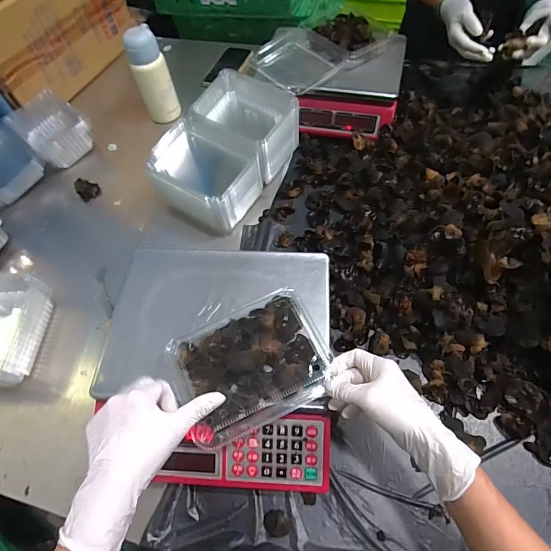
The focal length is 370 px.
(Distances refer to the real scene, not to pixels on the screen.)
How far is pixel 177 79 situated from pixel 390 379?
110.1 cm

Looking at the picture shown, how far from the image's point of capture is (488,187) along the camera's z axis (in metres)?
0.56

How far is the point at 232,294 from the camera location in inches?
20.14

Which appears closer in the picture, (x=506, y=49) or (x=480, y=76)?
(x=506, y=49)

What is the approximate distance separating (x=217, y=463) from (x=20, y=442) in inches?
12.16

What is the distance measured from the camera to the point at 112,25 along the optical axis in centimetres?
96.3

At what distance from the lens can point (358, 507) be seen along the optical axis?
46.0 cm

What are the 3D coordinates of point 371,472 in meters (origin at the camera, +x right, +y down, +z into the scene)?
(0.125, 0.258, 0.480)

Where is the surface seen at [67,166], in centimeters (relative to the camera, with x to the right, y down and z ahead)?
(-45.8, -23.9, 80.5)

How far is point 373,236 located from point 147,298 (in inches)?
14.85

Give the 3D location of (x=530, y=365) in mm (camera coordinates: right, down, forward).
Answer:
(367, 129, 525)

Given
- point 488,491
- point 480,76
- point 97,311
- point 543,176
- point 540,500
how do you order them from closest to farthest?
point 488,491 → point 540,500 → point 543,176 → point 97,311 → point 480,76

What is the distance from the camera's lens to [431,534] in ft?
1.45

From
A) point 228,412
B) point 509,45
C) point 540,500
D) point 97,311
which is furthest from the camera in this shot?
point 509,45

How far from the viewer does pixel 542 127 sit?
601mm

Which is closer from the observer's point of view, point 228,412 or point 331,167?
point 228,412

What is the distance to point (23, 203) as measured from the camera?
76.4 cm

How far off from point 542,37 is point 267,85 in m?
0.52

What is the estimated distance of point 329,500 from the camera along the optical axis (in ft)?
1.53

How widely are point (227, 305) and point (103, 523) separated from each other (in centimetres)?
27.1

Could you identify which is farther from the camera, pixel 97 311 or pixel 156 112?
pixel 156 112

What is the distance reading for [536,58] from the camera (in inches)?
77.62

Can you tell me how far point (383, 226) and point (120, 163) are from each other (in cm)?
59.4
